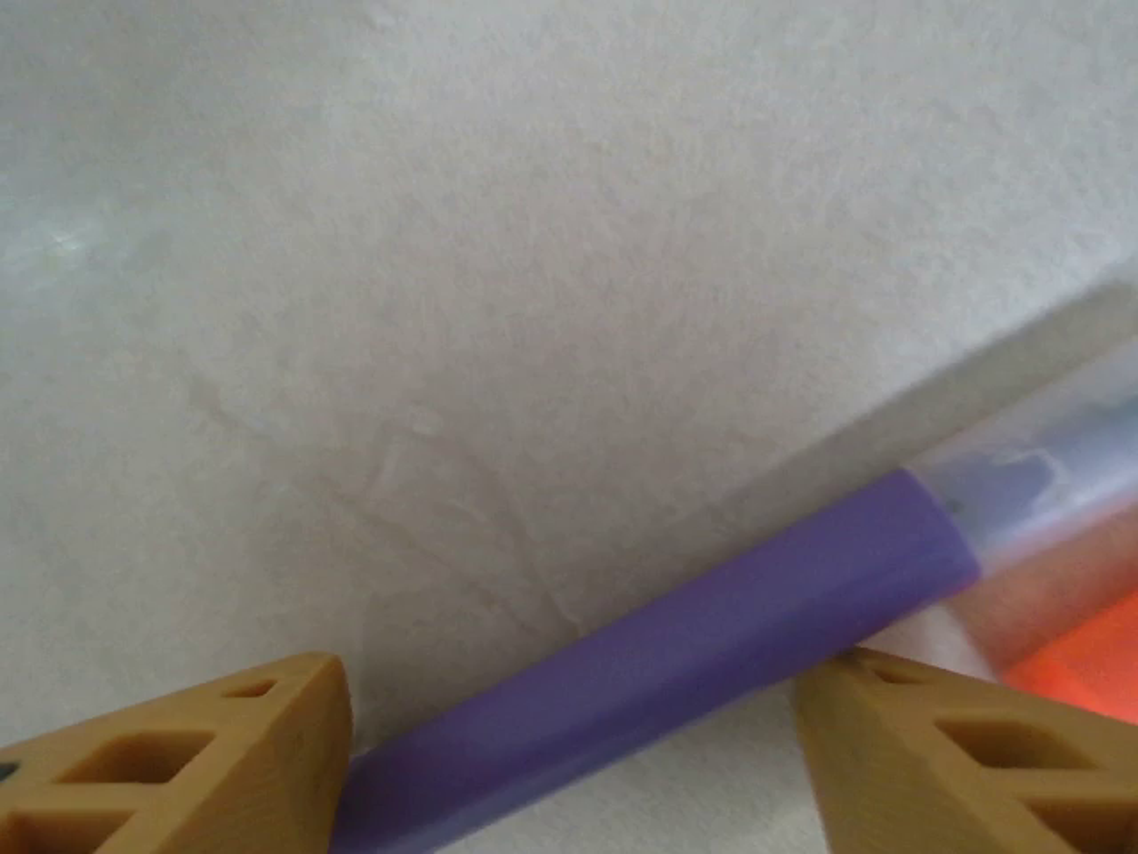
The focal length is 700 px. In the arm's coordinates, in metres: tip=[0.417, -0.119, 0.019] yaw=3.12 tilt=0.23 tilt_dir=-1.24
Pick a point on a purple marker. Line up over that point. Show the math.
Purple marker: at (1049, 467)
Where the gripper would land: (567, 675)
Error right in the image ≈ 0.054 m
Error up in the image ≈ 0.033 m
Image right, in the arm's axes = (cos(yaw), sin(yaw)) = (cos(3.12), sin(3.12)) = (-1.000, 0.022)
Image up, in the arm's axes = (-sin(yaw), cos(yaw)) = (-0.022, -1.000)
Move = error right * image right + error up * image up = 0.054 * (-1.000, 0.022) + 0.033 * (-0.022, -1.000) = (-0.055, -0.032) m
Goal = tip + move = (0.417, -0.119) + (-0.055, -0.032) = (0.362, -0.151) m
Length of the move = sqrt((-0.055)^2 + (-0.032)^2) = 0.064 m
Lined up before moving (within 0.02 m)? 0.064 >= 0.02, so no
